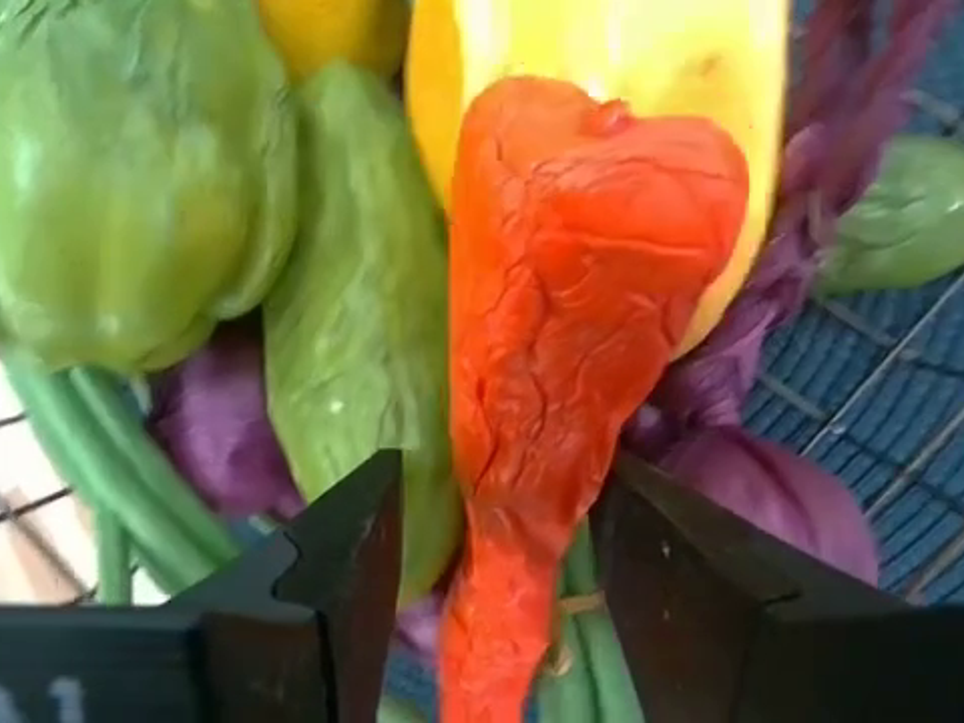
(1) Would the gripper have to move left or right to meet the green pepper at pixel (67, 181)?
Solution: Left, no doubt.
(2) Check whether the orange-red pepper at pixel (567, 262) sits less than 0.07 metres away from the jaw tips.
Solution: yes
